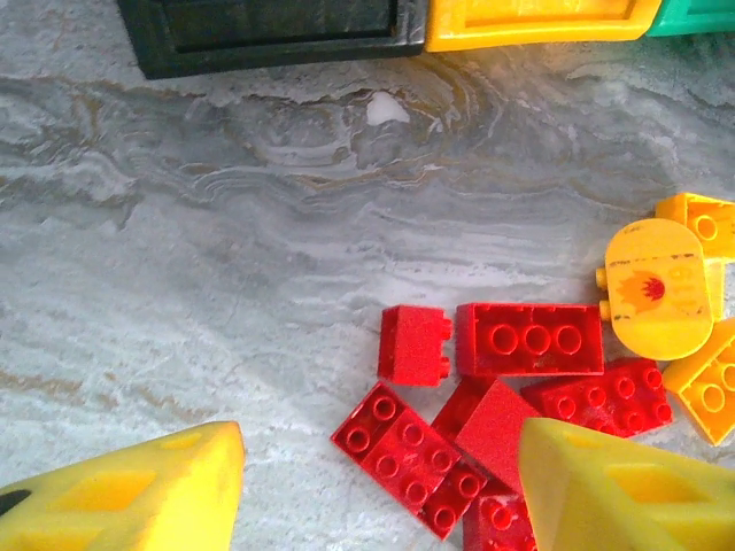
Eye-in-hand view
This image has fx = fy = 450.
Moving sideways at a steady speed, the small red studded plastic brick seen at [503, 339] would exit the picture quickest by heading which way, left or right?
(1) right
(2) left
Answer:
(1)
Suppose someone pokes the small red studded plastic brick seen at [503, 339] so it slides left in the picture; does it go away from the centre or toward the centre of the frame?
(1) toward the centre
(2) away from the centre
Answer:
(1)
